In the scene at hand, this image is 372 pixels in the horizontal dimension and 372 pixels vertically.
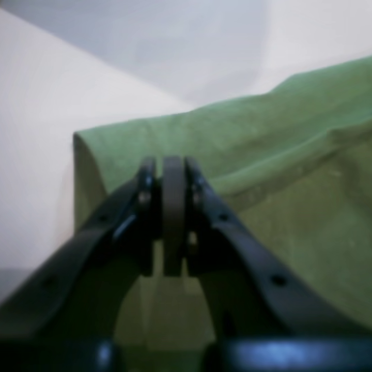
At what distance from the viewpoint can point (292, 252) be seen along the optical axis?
162 mm

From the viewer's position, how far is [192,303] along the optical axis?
15.0 cm

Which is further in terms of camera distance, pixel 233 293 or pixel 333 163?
pixel 333 163

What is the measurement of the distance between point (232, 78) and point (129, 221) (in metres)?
0.14

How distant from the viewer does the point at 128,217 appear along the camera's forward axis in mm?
85

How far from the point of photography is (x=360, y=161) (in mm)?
175

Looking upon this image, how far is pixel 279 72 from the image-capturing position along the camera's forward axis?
191 mm

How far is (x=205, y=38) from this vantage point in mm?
188

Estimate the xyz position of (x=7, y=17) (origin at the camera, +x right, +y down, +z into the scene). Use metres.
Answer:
(-0.118, -0.111, 0.176)

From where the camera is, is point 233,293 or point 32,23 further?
point 32,23

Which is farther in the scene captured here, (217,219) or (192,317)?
(192,317)

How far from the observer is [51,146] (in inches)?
6.70

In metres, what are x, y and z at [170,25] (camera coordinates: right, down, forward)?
(-0.011, -0.107, 0.187)

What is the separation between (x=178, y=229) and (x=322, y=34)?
18.2 cm

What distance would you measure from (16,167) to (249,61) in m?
0.16

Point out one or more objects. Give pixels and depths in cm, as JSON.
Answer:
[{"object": "t-shirt", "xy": [322, 171], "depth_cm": 17.2}]

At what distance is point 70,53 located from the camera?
178 mm

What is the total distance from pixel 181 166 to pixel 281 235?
0.09 m
